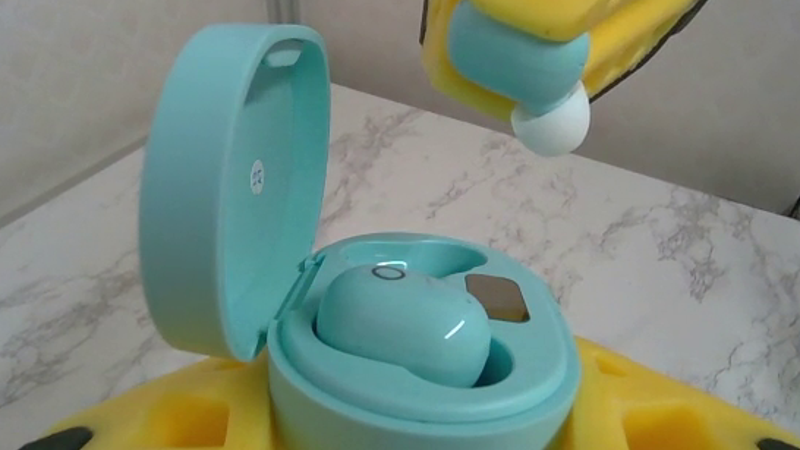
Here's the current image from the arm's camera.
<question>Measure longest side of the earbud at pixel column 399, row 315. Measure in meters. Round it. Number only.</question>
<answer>0.02</answer>
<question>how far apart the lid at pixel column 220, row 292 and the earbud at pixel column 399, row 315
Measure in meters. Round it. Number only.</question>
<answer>0.02</answer>
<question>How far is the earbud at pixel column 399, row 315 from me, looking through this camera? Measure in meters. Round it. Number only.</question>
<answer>0.06</answer>
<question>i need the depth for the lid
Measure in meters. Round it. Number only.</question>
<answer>0.05</answer>
